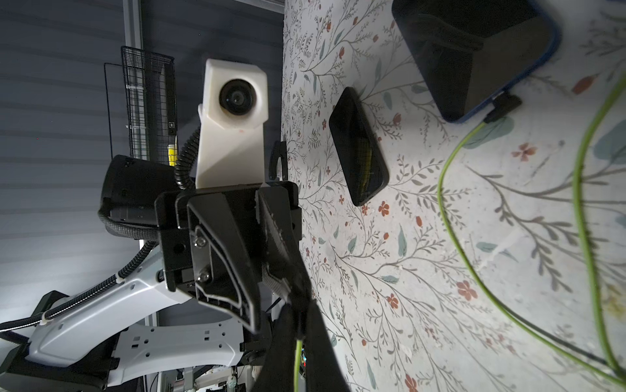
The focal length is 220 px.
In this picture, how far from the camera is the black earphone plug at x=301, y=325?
The depth is 0.082 metres.

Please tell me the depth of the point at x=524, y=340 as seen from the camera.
The point at x=524, y=340 sits about 0.139 metres away.

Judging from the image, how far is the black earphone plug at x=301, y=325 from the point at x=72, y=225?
Somewhere around 0.749 metres.

